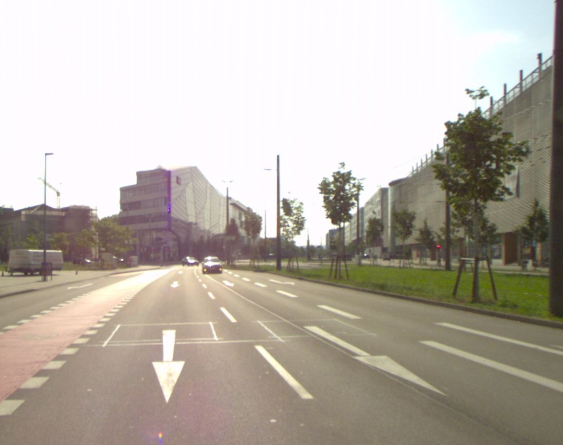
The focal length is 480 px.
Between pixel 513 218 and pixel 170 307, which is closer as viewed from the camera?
pixel 170 307

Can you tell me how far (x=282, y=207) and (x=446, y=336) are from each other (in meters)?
28.5

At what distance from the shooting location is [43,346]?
8.26 meters

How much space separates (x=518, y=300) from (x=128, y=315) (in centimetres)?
1293

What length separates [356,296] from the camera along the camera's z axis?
61.0 ft

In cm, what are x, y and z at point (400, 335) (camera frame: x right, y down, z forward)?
(216, 224, 998)

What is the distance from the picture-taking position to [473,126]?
573 inches

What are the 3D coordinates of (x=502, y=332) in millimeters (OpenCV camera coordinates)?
(4107, 2207, 10522)

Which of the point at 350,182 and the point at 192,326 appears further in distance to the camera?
the point at 350,182

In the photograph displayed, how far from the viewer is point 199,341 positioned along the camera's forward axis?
9034 millimetres

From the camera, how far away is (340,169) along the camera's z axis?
2698 cm

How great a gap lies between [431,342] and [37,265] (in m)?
34.2

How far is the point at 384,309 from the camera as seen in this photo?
47.4 ft

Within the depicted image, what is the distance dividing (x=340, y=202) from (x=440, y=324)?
14541 mm

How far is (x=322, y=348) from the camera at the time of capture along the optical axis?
8.60 metres

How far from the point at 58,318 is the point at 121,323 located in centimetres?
230

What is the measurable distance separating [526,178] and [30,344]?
7197 centimetres

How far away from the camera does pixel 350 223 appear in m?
27.0

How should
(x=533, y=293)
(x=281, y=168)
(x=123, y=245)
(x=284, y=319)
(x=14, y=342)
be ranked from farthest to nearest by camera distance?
(x=123, y=245) → (x=281, y=168) → (x=533, y=293) → (x=284, y=319) → (x=14, y=342)

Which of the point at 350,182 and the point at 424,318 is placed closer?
the point at 424,318

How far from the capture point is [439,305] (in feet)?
47.5

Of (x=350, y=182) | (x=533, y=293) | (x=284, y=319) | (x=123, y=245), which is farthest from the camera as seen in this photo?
(x=123, y=245)

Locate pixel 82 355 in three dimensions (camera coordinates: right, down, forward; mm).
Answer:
(-3428, 2288, 7510)
